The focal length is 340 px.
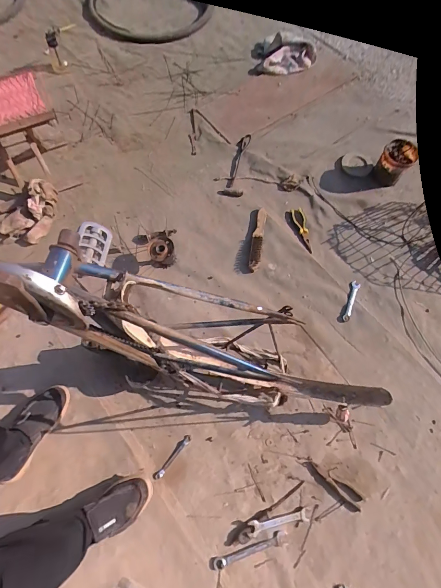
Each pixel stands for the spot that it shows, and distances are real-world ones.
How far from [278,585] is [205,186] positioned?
1.216 metres

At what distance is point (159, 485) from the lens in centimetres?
93.0

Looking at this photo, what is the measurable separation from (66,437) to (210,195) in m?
0.909

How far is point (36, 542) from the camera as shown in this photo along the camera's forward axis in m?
0.666

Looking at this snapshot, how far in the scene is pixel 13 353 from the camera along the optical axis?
1.050 metres

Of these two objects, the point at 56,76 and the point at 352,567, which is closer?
the point at 352,567

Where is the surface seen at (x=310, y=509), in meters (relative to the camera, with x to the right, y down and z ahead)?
(0.243, 0.579, 0.911)

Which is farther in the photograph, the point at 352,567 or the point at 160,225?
the point at 160,225

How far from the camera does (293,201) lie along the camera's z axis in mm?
1207

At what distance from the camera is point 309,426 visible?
99.3 centimetres

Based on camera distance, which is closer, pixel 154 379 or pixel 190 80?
pixel 154 379

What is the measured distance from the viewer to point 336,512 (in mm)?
905

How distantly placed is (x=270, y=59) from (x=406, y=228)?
2.679 feet

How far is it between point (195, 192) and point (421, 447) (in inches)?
42.87

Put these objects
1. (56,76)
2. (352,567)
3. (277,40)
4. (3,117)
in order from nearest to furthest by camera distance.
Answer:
1. (352,567)
2. (3,117)
3. (277,40)
4. (56,76)

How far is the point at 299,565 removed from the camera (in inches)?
34.31

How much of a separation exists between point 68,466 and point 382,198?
1312 mm

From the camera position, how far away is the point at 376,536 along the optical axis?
88.4 centimetres

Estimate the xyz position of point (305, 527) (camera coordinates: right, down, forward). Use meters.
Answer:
(0.224, 0.618, 0.896)

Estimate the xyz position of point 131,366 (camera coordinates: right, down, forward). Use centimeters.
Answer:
(-26.3, 21.4, 99.6)

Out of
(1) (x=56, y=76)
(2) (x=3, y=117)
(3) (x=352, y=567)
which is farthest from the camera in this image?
(1) (x=56, y=76)

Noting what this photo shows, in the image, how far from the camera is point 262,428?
38.84 inches

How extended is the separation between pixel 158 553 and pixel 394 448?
701 mm
